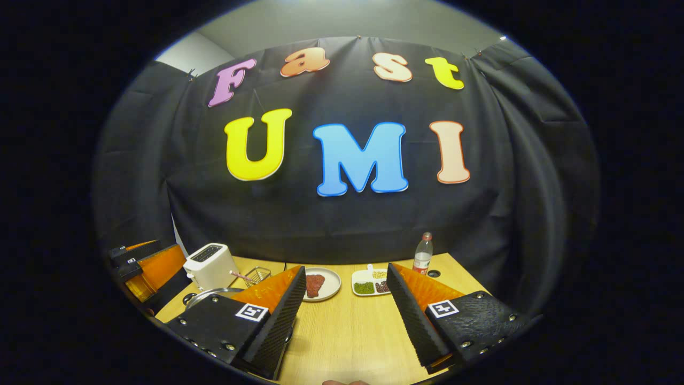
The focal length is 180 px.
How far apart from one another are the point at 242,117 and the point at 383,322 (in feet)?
3.346

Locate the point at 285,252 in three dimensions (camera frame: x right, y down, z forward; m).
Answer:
(-0.258, 0.280, 0.703)

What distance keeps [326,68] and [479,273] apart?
1.357 m

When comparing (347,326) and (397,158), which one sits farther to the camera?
(397,158)

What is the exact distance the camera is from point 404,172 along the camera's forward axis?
630mm

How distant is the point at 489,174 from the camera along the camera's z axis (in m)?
0.597

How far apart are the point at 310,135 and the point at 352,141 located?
162 millimetres

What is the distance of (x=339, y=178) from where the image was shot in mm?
640

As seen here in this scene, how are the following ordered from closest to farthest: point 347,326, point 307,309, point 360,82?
point 347,326 < point 307,309 < point 360,82

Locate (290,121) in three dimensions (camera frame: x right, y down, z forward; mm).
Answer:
(-208, -337, 601)

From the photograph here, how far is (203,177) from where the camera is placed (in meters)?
0.625

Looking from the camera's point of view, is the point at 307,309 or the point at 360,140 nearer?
the point at 307,309

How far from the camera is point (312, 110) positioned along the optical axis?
0.593 meters

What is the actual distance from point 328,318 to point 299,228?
1.359 feet

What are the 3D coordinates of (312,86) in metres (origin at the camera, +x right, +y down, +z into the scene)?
(-0.128, -0.523, 0.573)

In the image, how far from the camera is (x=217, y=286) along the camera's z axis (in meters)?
0.408

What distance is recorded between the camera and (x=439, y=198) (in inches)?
25.18

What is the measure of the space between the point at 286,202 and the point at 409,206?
0.492 metres

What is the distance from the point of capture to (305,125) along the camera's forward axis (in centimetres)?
60.4

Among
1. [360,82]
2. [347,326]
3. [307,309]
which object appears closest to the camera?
[347,326]

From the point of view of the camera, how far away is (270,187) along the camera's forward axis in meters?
0.647

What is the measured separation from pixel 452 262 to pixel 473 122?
2.452ft

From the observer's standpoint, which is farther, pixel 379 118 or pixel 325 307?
pixel 379 118
